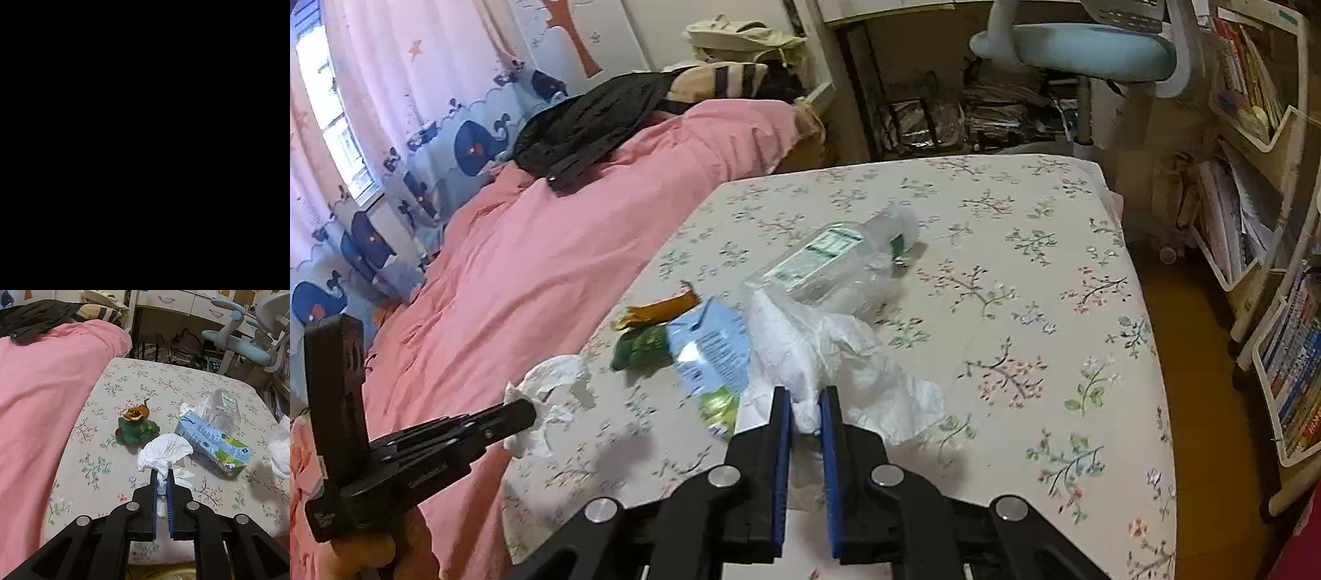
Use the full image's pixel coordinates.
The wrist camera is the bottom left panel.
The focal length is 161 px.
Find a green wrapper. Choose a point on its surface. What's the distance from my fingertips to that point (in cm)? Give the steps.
Where the fingertips would meet: pixel (159, 475), depth ≈ 13.1 cm
Green wrapper: pixel (137, 431), depth ≈ 22.9 cm
Ahead = object depth - fingertip depth = 22.9 - 13.1 = 9.8 cm
Right of the fingertips ≈ -3.0 cm
Down from the fingertips ≈ -3.8 cm
Total distance = √(ahead² + right² + down²) = √(9.8² + (-3.0)² + (-3.8)²) = 10.9 cm
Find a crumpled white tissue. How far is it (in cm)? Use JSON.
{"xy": [164, 451], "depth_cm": 14.3}
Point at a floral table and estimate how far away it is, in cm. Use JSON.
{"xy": [134, 379], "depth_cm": 37.9}
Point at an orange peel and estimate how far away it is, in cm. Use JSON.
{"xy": [135, 413], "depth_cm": 24.0}
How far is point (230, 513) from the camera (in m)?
0.189
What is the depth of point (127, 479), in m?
0.200
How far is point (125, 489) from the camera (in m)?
0.190
